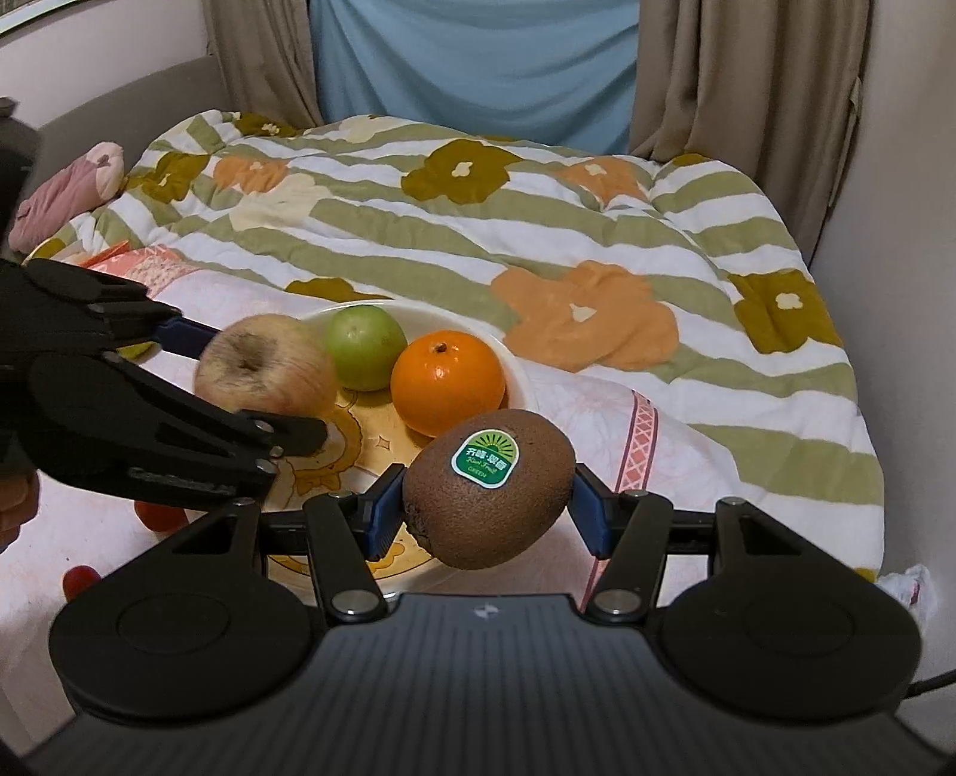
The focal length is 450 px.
> When you look at this photo, can you tell me which of the two, the brown kiwi at <469, 523> or the green round fruit at <366, 341>, is positioned farther away from the camera that took it?
the green round fruit
> Depth reading at the orange at <446, 378>?
22.8cm
> narrower than 2.2cm, the brown kiwi at <469, 523>?
no
